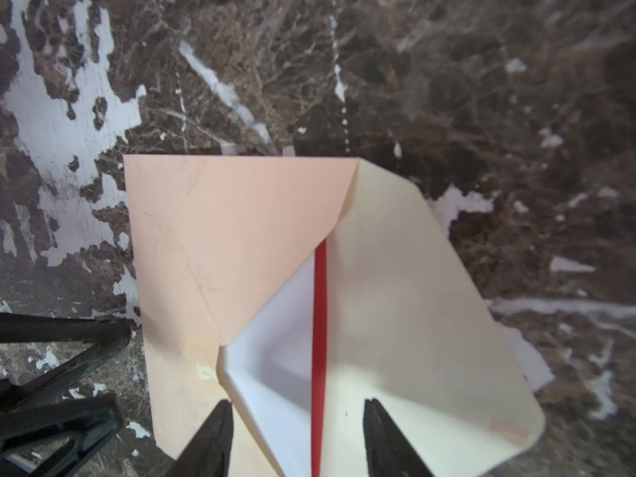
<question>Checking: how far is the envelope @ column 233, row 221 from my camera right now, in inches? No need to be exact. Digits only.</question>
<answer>4</answer>
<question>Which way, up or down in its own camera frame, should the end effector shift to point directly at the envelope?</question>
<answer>up</answer>
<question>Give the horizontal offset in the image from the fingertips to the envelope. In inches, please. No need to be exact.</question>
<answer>left 1</answer>
